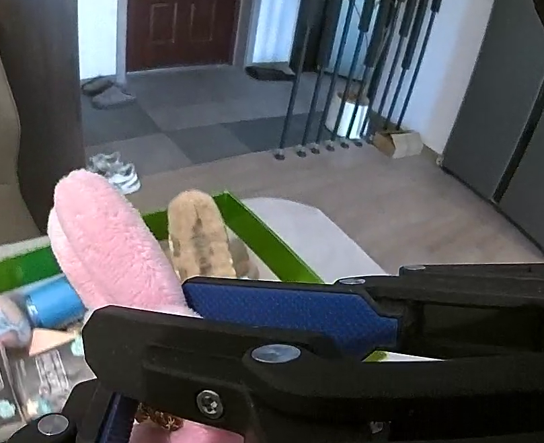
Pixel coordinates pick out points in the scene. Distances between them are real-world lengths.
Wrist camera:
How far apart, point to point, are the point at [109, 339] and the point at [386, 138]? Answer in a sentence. A straight line from the point at [109, 339] to the point at [386, 138] would be 245 cm long.
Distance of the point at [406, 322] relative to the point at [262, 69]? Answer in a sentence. The real-world distance between the point at [262, 69] and the point at [406, 322] is approximately 311 cm.
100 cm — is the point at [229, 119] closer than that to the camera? nope
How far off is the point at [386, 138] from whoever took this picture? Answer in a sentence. The camera is separated from the point at [386, 138] by 236 cm.
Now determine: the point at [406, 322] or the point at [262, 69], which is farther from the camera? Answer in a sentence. Of the point at [406, 322] and the point at [262, 69], the more remote from the camera is the point at [262, 69].
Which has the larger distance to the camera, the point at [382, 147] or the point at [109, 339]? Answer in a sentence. Of the point at [382, 147] and the point at [109, 339], the one with the larger depth is the point at [382, 147].
